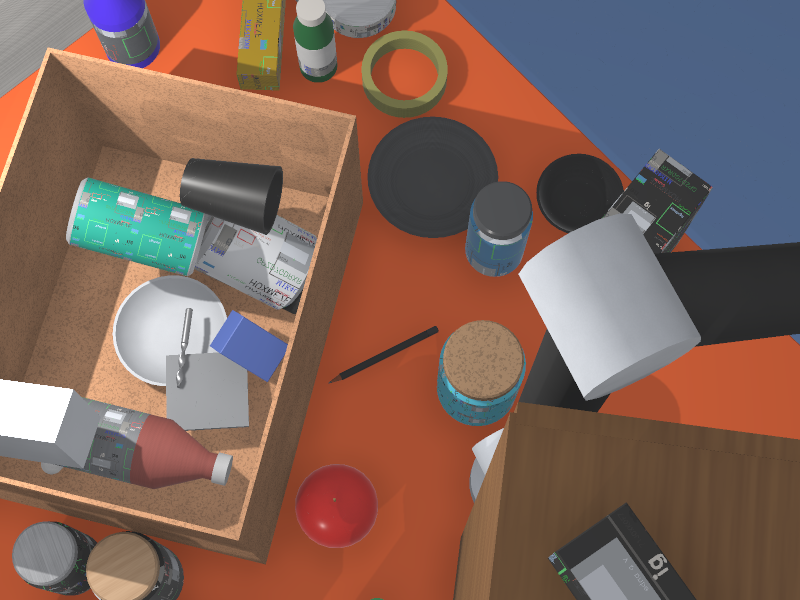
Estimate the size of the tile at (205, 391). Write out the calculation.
Real size ≈ 8.1 cm
Edge pixels: (166, 392), (247, 390)
Size in pixels = √((247 − 166)² + (392 − 390)²) = 81 px
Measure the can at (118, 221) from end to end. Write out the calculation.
Real size ≈ 12.0 cm
Edge pixels: (72, 209), (200, 244)
Size in pixels = √((200 − 72)² + (244 − 209)²) = 133 px
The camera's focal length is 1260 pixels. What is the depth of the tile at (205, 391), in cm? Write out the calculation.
Distance = focal length × real size / size in pixels = 1260 × 8.1 / 81 = 126.0 cm
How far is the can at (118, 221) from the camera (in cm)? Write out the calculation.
Distance = focal length × real size / size in pixels = 1260 × 12.0 / 133 = 113.7 cm
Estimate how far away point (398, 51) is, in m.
1.43
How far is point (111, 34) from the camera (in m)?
1.35
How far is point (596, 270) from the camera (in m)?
0.65
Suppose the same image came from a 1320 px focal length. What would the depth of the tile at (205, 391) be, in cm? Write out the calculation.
Distance = focal length × real size / size in pixels = 1320 × 8.1 / 81 = 132.0 cm
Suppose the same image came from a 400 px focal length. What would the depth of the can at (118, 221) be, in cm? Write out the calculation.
Distance = focal length × real size / size in pixels = 400 × 12.0 / 133 = 36.1 cm
